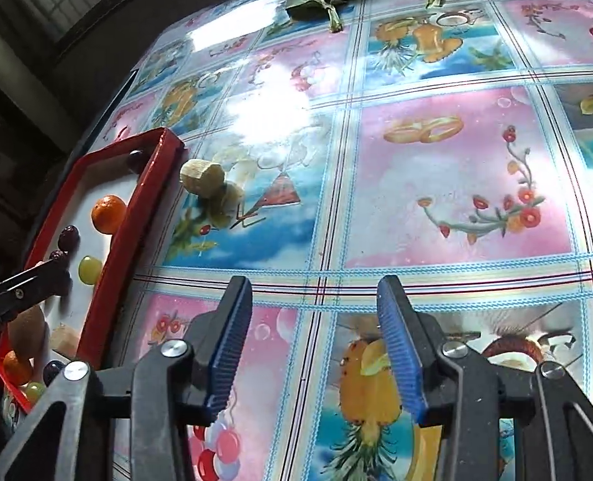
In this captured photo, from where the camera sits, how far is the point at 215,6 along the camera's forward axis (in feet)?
1.686

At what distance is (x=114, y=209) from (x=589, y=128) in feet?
1.214

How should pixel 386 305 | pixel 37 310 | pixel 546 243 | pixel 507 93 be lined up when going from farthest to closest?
pixel 37 310
pixel 507 93
pixel 546 243
pixel 386 305

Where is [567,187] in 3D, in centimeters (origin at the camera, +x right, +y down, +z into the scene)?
(14.5, -2.4, 13.9)

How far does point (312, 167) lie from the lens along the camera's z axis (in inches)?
8.95

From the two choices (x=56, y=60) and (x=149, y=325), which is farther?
(x=56, y=60)

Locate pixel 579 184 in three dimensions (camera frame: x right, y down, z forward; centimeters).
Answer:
(15.3, -2.6, 13.6)

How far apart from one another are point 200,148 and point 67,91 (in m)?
1.942

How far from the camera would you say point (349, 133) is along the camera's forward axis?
0.227 meters

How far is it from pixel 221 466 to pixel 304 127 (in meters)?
0.237

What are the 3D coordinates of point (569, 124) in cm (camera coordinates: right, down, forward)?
(17.0, -6.7, 15.2)

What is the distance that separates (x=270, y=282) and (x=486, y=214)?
12.6cm

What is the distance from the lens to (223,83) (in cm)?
35.2

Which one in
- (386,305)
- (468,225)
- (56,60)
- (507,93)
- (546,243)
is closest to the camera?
(386,305)

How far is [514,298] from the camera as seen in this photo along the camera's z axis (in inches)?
5.26

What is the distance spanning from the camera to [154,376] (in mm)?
67

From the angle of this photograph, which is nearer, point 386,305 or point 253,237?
point 386,305

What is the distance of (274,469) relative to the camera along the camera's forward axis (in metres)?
0.143

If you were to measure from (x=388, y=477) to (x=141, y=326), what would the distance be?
18.9 cm

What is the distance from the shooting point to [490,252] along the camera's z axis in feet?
0.488

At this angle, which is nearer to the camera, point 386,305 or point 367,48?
point 386,305

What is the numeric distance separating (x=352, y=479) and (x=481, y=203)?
153 millimetres

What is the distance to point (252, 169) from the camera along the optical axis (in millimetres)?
253
